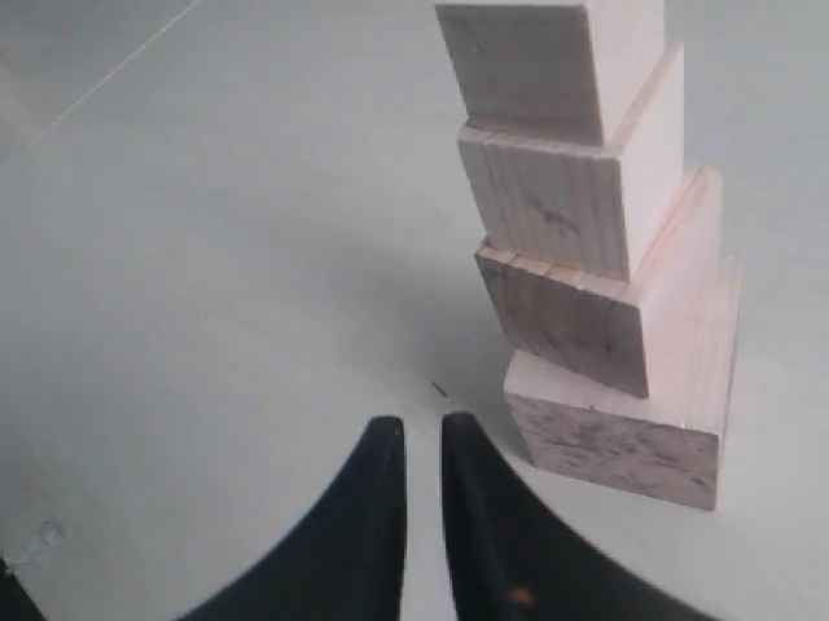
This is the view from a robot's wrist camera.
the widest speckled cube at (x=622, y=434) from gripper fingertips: 15 centimetres
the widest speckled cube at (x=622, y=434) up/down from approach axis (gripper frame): Down 7 centimetres
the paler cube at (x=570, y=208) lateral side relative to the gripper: Right
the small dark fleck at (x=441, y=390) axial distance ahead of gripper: 22 centimetres
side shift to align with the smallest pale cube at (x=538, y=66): Right 3 centimetres
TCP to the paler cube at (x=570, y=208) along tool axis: 8 centimetres
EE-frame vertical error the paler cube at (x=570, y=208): Up 3 centimetres
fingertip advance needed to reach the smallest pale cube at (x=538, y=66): 6 centimetres
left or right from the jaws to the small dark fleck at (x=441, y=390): Right
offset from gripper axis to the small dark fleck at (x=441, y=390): Right 2 centimetres, down 11 centimetres
